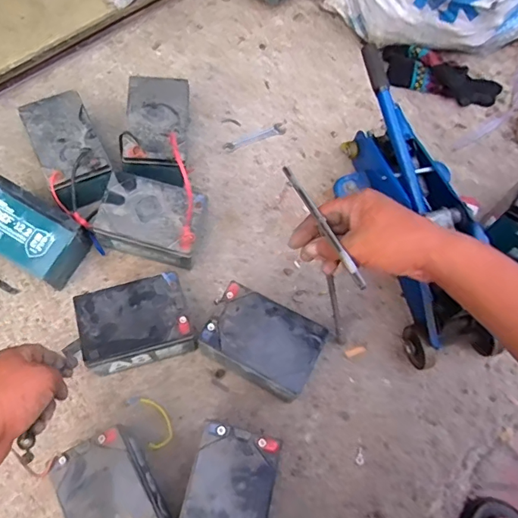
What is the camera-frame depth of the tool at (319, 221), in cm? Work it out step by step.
Opposite edges: (284, 166), (365, 288)
Actual size parallel to the image plane ≈ 15.2 cm
Size in pixels = √((365 - 284)² + (288 - 166)²) = 146 px
Focal length ≈ 470 px
Depth = focal length · actual size / size in pixels = 470 · 15.2 / 146 = 48.9 cm
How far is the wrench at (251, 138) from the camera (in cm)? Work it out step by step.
Opposite edges: (223, 148), (284, 127)
Actual size parallel to the image plane ≈ 11.6 cm
Size in pixels = √((284 - 223)² + (148 - 127)²) = 65 px
Depth = focal length · actual size / size in pixels = 470 · 11.6 / 65 = 83.9 cm
